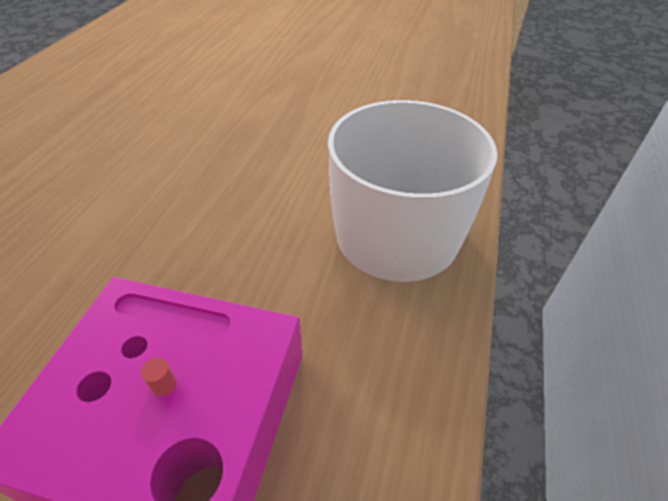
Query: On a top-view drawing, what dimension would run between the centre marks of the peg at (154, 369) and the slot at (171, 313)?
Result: approx. 42 millimeters
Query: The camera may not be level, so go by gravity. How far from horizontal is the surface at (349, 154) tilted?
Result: approx. 87°
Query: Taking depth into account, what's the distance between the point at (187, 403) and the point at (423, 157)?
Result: approx. 241 millimeters
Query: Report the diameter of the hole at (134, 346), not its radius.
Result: approx. 13 millimeters
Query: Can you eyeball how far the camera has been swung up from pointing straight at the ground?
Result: approx. 43°
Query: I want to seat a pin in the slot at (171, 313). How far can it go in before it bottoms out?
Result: approx. 4 millimeters
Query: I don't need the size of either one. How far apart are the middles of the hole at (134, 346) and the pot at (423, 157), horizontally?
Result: approx. 195 millimeters
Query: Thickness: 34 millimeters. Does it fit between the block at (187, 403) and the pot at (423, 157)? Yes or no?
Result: yes
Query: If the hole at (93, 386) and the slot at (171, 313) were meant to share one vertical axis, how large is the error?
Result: approx. 50 millimeters
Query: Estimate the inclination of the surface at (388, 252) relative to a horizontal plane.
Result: approx. 85°
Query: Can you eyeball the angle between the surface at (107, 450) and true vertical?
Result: approx. 90°
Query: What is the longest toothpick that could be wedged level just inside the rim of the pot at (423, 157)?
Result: approx. 100 millimeters
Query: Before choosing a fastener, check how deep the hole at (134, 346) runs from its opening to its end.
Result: approx. 12 millimeters
